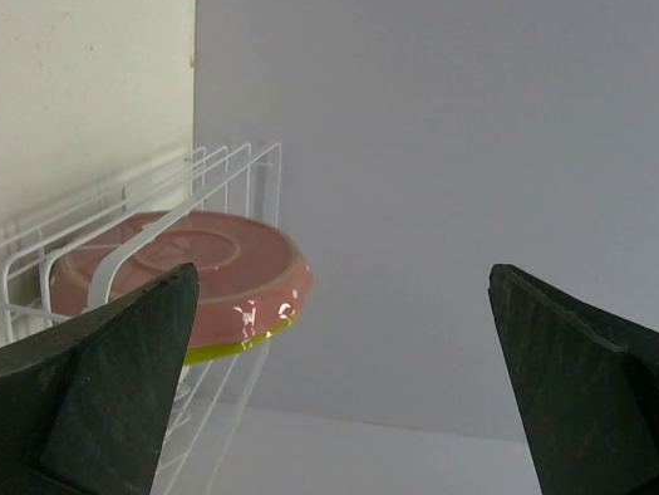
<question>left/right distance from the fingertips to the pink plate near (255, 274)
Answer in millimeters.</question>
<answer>Left 65 millimeters</answer>
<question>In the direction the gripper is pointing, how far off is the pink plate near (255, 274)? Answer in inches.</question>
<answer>~4.7 inches</answer>
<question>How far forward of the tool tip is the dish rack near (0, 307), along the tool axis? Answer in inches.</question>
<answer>~2.8 inches</answer>
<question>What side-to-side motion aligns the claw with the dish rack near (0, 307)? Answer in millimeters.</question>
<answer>Left 213 millimeters</answer>
